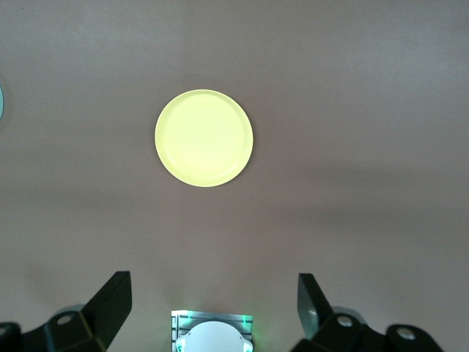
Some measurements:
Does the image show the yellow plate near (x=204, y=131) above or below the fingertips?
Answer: Above.
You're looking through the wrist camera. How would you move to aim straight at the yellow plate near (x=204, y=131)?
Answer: 4.7 centimetres to the left, 10.2 centimetres up.
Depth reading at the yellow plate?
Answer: 54.5 centimetres.
